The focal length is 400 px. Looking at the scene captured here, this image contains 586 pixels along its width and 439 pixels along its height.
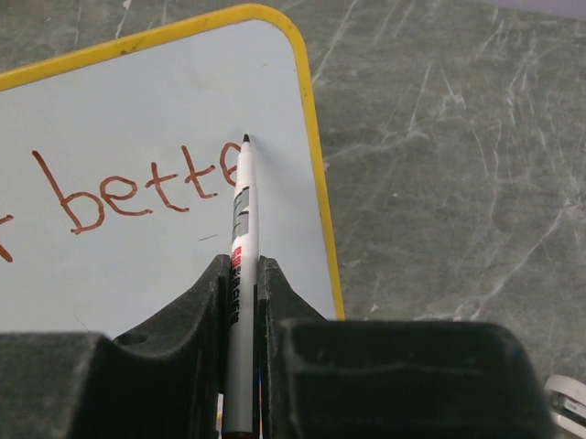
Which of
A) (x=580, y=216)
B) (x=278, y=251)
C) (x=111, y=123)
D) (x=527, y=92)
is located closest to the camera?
(x=111, y=123)

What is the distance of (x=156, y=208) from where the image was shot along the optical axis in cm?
19.9

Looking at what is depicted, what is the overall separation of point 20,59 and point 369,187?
0.408m

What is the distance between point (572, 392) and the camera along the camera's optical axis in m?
0.348

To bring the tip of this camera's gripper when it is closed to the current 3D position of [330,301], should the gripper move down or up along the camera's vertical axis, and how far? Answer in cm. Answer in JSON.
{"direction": "down", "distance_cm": 3.8}

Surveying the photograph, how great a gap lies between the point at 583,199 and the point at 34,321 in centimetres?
50.2

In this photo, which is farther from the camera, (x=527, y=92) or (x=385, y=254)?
(x=527, y=92)

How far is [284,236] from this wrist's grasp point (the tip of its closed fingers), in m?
0.086

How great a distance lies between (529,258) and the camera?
407 millimetres

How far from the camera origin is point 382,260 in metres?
0.391

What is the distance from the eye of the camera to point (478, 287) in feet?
1.289

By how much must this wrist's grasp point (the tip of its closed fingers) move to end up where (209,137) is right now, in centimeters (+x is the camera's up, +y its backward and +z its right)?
(5.7, -3.9, -2.3)

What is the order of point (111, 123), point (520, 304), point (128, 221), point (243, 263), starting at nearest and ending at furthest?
point (243, 263) → point (111, 123) → point (128, 221) → point (520, 304)

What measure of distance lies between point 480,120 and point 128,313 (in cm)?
40.7

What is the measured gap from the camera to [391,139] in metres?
0.431

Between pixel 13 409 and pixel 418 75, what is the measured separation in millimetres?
492

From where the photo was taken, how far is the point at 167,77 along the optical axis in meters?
0.167

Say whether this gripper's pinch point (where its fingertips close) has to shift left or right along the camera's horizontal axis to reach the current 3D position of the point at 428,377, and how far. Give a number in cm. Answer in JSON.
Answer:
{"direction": "right", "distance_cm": 2.8}

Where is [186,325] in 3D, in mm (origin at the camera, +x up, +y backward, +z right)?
(-23, -85, -23)

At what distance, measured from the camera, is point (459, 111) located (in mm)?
449

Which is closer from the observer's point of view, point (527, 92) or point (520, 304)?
point (520, 304)

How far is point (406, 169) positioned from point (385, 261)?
10.1 centimetres

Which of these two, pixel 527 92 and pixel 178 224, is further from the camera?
pixel 527 92

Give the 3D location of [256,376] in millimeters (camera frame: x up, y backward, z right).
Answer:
(-41, -102, -9)

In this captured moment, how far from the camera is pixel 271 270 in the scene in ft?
0.423

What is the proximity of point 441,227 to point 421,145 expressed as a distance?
0.090 metres

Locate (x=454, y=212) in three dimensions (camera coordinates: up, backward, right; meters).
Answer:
(0.007, -0.413, 0.162)
